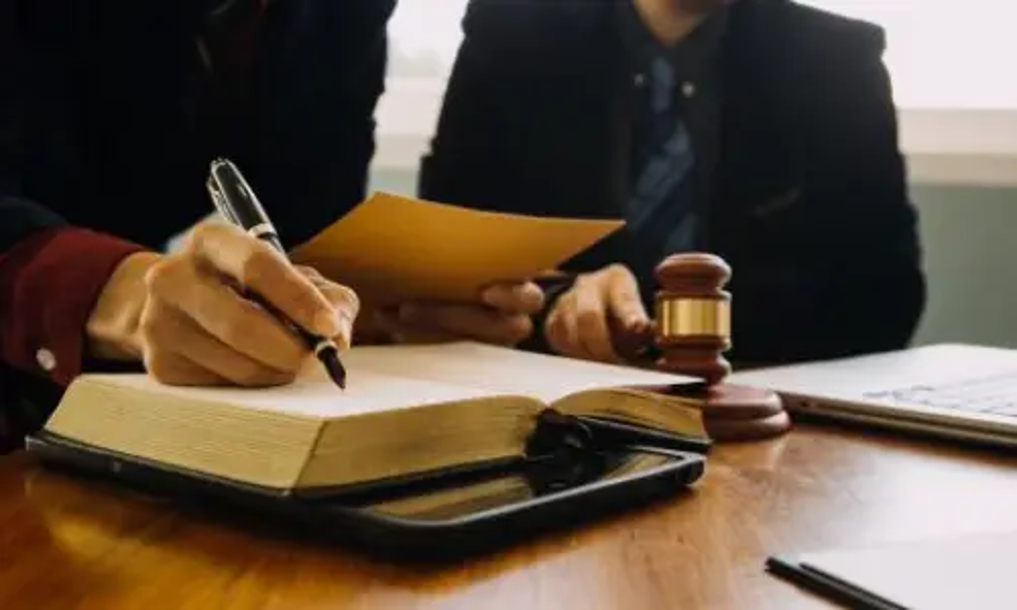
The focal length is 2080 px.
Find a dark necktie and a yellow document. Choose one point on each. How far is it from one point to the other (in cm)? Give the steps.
Dark necktie: at (662, 173), depth ≈ 218.2 cm
Yellow document: at (442, 247), depth ≈ 124.0 cm
Difference in the image plane ≈ 22.6 cm
Depth difference = 218.2 - 124.0 = 94.2 cm
Straight-line distance = √(difference in the image plane² + depth difference²) = √(22.6² + 94.2²) = 96.9 cm
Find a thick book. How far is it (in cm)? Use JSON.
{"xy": [363, 415], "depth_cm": 93.6}
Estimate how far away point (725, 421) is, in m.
1.179
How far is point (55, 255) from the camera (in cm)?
116.1
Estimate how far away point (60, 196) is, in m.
1.540
